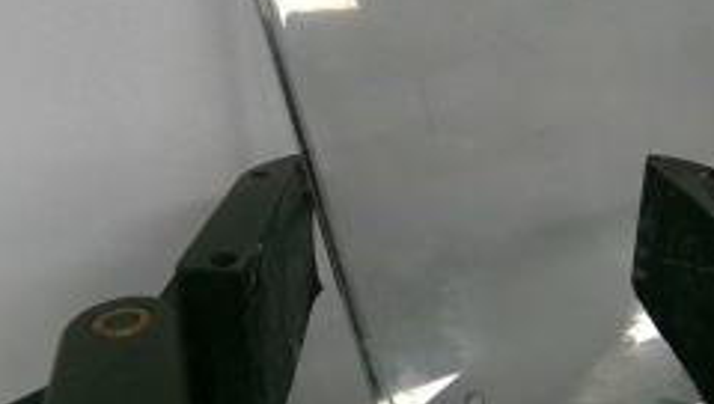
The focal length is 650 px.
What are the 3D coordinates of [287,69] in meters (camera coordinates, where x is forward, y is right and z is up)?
(0.116, -0.012, 0.024)

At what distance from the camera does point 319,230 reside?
4.35 inches

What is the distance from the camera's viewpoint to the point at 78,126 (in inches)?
4.20

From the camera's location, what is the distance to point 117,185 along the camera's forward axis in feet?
0.354

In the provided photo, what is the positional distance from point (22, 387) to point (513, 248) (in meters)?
0.090

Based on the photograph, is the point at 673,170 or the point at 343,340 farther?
the point at 343,340

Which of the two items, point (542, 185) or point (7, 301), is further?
point (542, 185)

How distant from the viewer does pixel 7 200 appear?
0.104 meters

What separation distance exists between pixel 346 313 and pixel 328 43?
50 millimetres

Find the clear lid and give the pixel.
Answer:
(614,108)

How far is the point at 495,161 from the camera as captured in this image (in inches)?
5.05

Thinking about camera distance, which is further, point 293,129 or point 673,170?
point 293,129

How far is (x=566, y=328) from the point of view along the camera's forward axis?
13.3cm

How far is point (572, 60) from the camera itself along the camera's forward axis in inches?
5.30

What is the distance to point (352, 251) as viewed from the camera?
4.69 inches

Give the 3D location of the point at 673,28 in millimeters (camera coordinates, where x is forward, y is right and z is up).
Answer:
(144, 74, 41)
